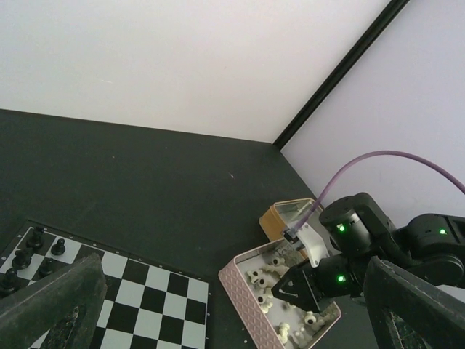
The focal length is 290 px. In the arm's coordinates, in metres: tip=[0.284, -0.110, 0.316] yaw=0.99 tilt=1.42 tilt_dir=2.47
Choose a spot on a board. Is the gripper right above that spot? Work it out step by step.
Board: at (155, 303)
Spot straight below the gripper: below the image
Gap right in the image ≈ 0.048 m
Gap up in the image ≈ 0.146 m
Image right, in the arm's axes = (cos(yaw), sin(yaw)) = (cos(0.99), sin(0.99)) = (0.549, 0.836)
Image up, in the arm's axes = (-sin(yaw), cos(yaw)) = (-0.836, 0.549)
Move = gap right * image right + gap up * image up = 0.048 * (0.549, 0.836) + 0.146 * (-0.836, 0.549) = (-0.096, 0.120) m
New position = tip + move = (0.284, -0.110) + (-0.096, 0.120) = (0.188, 0.010) m
Distance to move = sqrt((-0.096)^2 + 0.120^2) = 0.154 m
Lined up (within 0.02 m)? 0.154 >= 0.02, so no
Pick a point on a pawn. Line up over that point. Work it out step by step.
Pawn: at (59, 249)
Spot straight below the gripper: below the image
Gap right in the image ≈ -0.089 m
Gap up in the image ≈ 0.169 m
Image right, in the arm's axes = (cos(yaw), sin(yaw)) = (cos(0.99), sin(0.99)) = (0.549, 0.836)
Image up, in the arm's axes = (-sin(yaw), cos(yaw)) = (-0.836, 0.549)
Move = gap right * image right + gap up * image up = -0.089 * (0.549, 0.836) + 0.169 * (-0.836, 0.549) = (-0.190, 0.018) m
New position = tip + move = (0.284, -0.110) + (-0.190, 0.018) = (0.094, -0.092) m
Distance to move = sqrt((-0.190)^2 + 0.018^2) = 0.191 m
Lined up already (within 0.02 m)? 0.191 >= 0.02, so no
